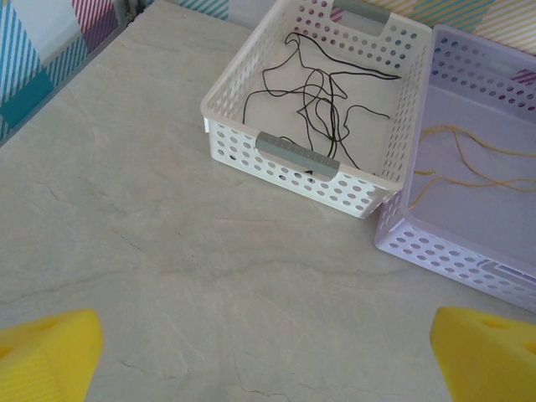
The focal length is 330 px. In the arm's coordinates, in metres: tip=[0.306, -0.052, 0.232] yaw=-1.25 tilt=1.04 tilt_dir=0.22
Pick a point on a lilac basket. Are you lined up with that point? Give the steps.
Lilac basket: at (451, 247)
Going straight down, the gripper lands at: (221, 384)
Gap right in the picture ≈ 0.194 m
Gap up in the picture ≈ 0.103 m
Picture right, in the arm's axes = (cos(yaw), sin(yaw)) = (cos(-1.25), sin(-1.25)) = (0.315, -0.949)
Picture up, in the arm's axes = (-sin(yaw), cos(yaw)) = (0.949, 0.315)
Move = gap right × picture right + gap up × picture up = 0.194 × (0.315, -0.949) + 0.103 × (0.949, 0.315) = (0.159, -0.152) m
Target = tip + move = (0.306, -0.052) + (0.159, -0.152) = (0.465, -0.204) m
Distance to move = √(0.159² + (-0.152)²) = 0.220 m
Lined up (within 0.02 m)? 0.220 ≥ 0.02, so no
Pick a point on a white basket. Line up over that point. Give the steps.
White basket: at (293, 159)
Going straight down, the gripper lands at: (221, 384)
Gap right in the picture ≈ 0.050 m
Gap up in the picture ≈ 0.177 m
Picture right, in the arm's axes = (cos(yaw), sin(yaw)) = (cos(-1.25), sin(-1.25)) = (0.315, -0.949)
Picture up, in the arm's axes = (-sin(yaw), cos(yaw)) = (0.949, 0.315)
Move = gap right × picture right + gap up × picture up = 0.050 × (0.315, -0.949) + 0.177 × (0.949, 0.315) = (0.184, 0.008) m
Target = tip + move = (0.306, -0.052) + (0.184, 0.008) = (0.490, -0.044) m
Distance to move = √(0.184² + 0.008²) = 0.184 m
Lined up already (within 0.02 m)? 0.184 ≥ 0.02, so no
